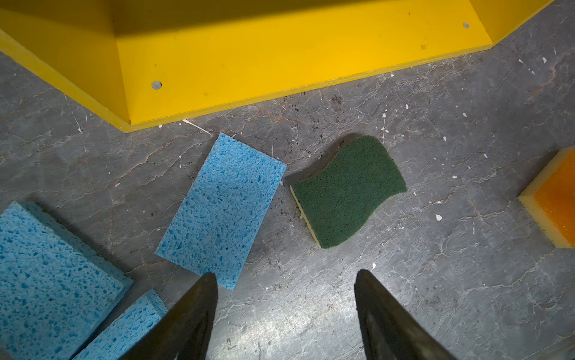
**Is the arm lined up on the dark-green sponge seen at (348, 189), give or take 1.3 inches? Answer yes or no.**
no

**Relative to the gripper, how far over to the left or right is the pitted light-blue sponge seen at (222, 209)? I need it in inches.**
left by 2.4

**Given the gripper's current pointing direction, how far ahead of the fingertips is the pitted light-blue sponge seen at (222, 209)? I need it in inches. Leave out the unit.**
3.7

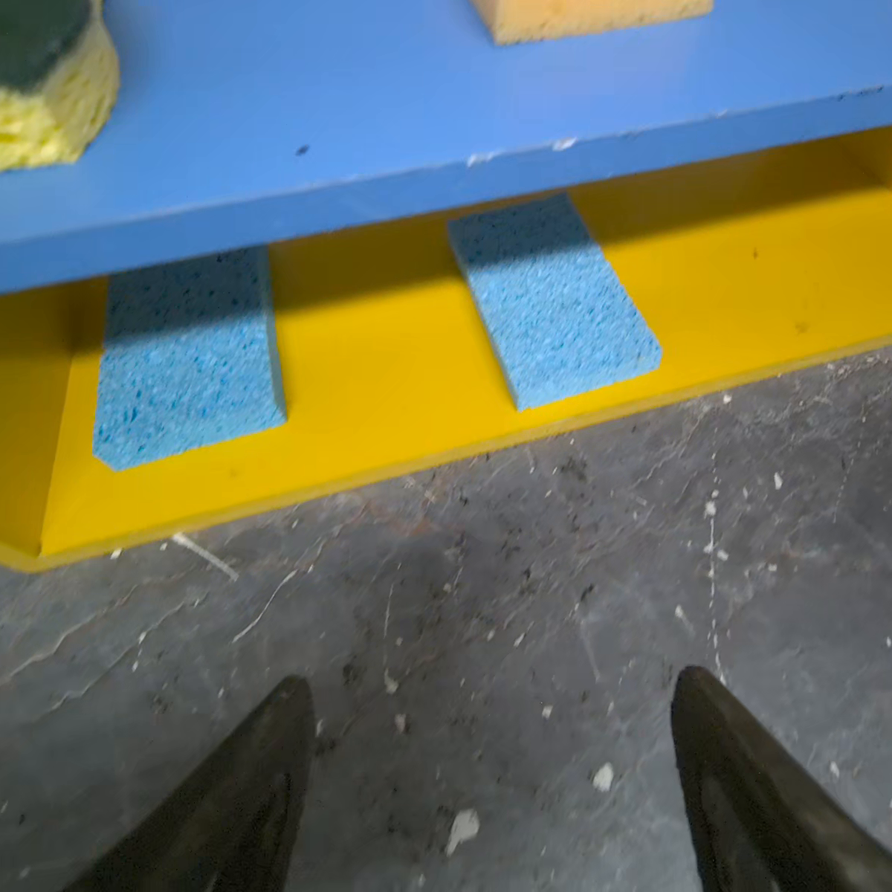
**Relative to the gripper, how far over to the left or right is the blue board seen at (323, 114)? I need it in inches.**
left by 1.8

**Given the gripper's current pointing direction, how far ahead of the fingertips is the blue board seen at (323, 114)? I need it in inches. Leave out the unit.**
3.5

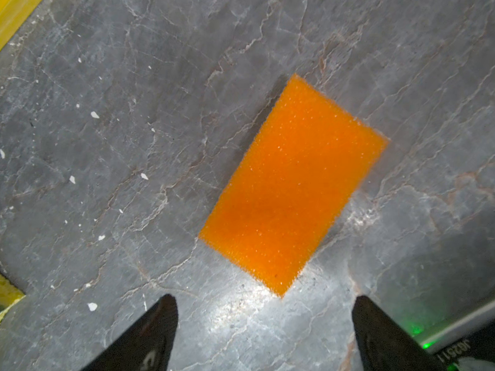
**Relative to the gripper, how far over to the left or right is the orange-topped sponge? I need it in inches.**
right by 0.5

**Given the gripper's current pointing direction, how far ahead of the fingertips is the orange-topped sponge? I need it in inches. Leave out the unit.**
2.1

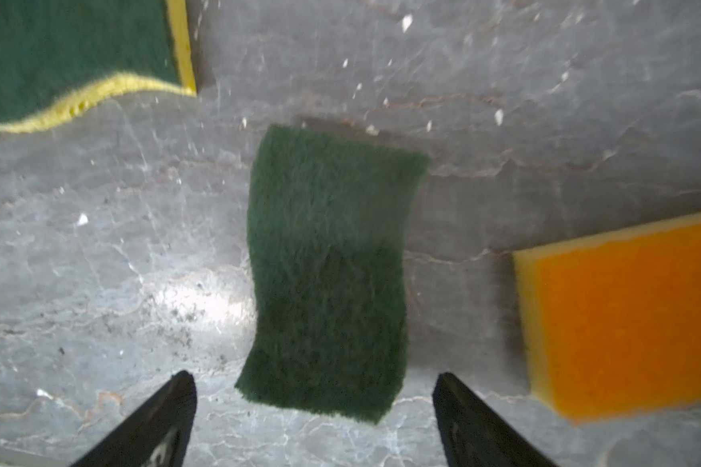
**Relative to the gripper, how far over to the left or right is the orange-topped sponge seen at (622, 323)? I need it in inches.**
right by 5.0

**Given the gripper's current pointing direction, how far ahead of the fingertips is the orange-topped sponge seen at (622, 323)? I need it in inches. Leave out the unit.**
1.0

